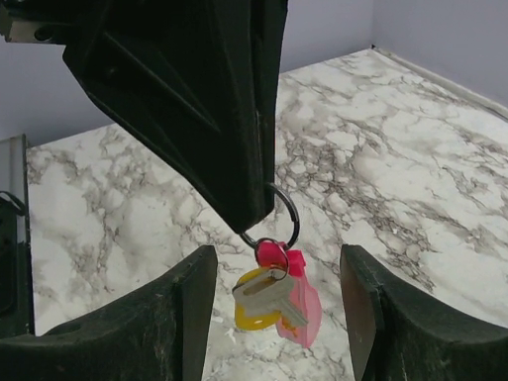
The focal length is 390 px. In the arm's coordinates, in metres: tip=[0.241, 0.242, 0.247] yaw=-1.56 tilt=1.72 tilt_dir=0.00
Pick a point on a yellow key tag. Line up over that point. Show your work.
Yellow key tag: at (268, 318)
Spot straight below the gripper: (278, 253)
Offset right in the picture ≈ -0.005 m
Offset up in the picture ≈ -0.011 m
Picture right, in the arm's axes = (cos(yaw), sin(yaw)) = (cos(-1.56), sin(-1.56)) = (0.011, -1.000)
Picture up, in the arm's axes = (-sin(yaw), cos(yaw)) = (1.000, 0.011)
Move = offset right × picture right + offset up × picture up = -0.005 × (0.011, -1.000) + (-0.011) × (1.000, 0.011) = (-0.011, 0.005) m
New position = tip + move = (0.241, 0.242) + (-0.011, 0.005) = (0.230, 0.247) m
Length of the move = √((-0.011)² + 0.005²) = 0.012 m
Lined up before the move (within 0.02 m)? 0.012 < 0.02, so yes
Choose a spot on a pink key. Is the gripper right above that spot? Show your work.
Pink key: at (304, 296)
Spot straight below the gripper: (278, 253)
Offset right in the picture ≈ 0.010 m
Offset up in the picture ≈ -0.005 m
Picture right, in the arm's axes = (cos(yaw), sin(yaw)) = (cos(-1.56), sin(-1.56)) = (0.011, -1.000)
Picture up, in the arm's axes = (-sin(yaw), cos(yaw)) = (1.000, 0.011)
Move = offset right × picture right + offset up × picture up = 0.010 × (0.011, -1.000) + (-0.005) × (1.000, 0.011) = (-0.005, -0.010) m
New position = tip + move = (0.241, 0.242) + (-0.005, -0.010) = (0.236, 0.232) m
Length of the move = √((-0.005)² + (-0.010)²) = 0.011 m
Lined up (within 0.02 m)? 0.011 < 0.02, so yes
